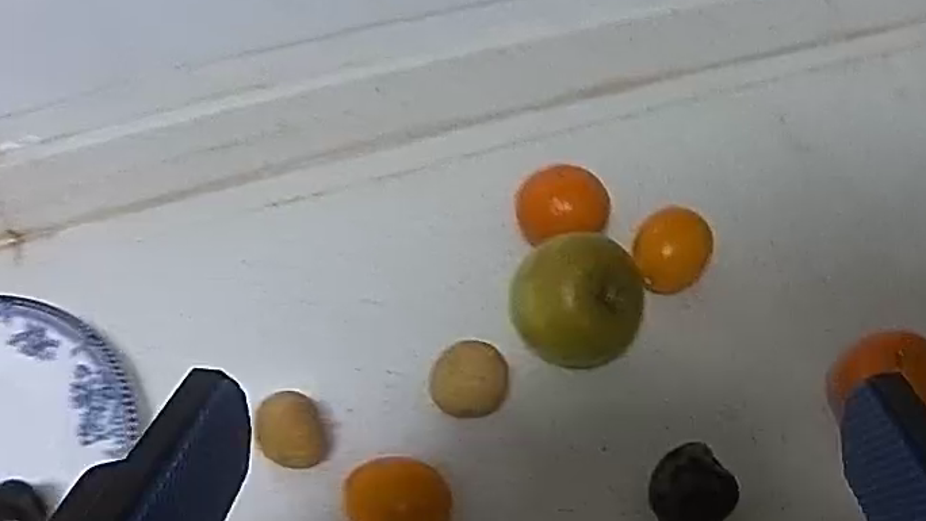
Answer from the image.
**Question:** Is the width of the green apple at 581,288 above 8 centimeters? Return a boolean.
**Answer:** False

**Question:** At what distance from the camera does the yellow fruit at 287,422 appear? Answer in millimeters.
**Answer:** 257 millimeters.

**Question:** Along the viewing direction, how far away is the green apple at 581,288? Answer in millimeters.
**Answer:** 284 millimeters.

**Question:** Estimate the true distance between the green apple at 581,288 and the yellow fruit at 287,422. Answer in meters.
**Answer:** 0.110 meters.

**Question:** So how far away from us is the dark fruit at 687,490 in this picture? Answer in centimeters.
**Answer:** 23.4 centimeters.

